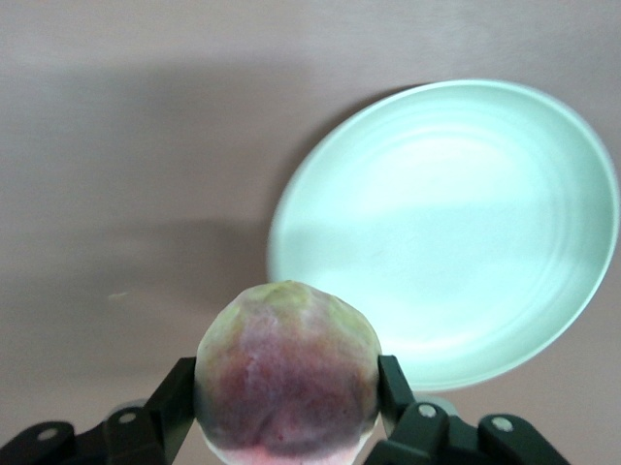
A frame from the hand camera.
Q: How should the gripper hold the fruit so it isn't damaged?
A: Gently, with a light squeeze
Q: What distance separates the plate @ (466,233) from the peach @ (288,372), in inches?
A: Taking depth into account, the plate @ (466,233) and the peach @ (288,372) are 6.9 inches apart.
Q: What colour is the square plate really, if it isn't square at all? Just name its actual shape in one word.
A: Round
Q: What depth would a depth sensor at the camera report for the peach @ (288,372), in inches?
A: From the lens, the peach @ (288,372) is about 5.2 inches away.
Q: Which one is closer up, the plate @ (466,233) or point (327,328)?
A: Of the plate @ (466,233) and point (327,328), nearest the camera position is point (327,328).
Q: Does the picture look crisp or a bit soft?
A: A bit soft and blurry
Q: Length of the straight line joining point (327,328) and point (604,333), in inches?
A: The segment joining point (327,328) and point (604,333) has a length of 10.9 inches.
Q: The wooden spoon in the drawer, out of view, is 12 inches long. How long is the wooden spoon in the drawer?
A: The wooden spoon is 12 inches long.
